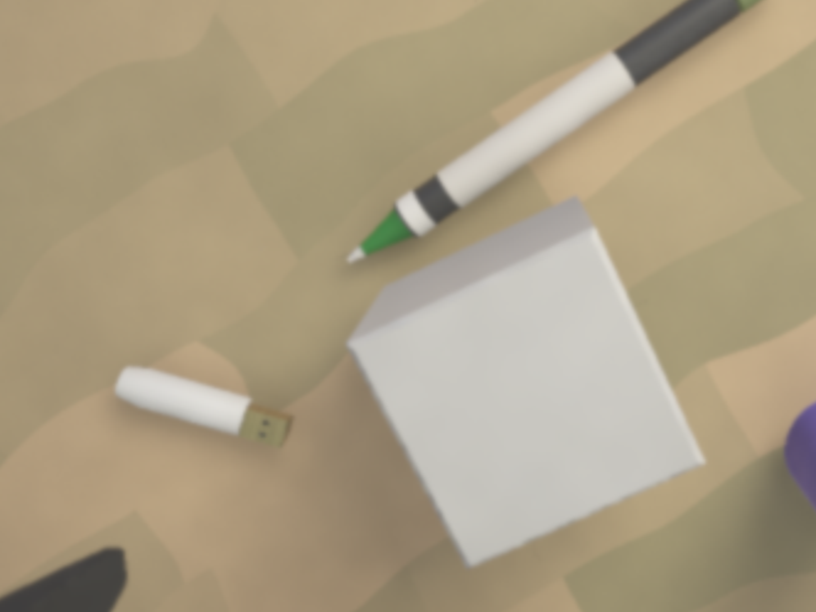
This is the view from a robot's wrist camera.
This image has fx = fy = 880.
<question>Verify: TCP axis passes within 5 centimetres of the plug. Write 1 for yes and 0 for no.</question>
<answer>0</answer>
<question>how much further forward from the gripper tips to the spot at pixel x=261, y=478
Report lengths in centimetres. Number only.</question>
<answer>11.4</answer>
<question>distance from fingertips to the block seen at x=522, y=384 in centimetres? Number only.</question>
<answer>6.1</answer>
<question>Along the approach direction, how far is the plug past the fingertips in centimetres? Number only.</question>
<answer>10.4</answer>
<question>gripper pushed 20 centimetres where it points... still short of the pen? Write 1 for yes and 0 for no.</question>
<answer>0</answer>
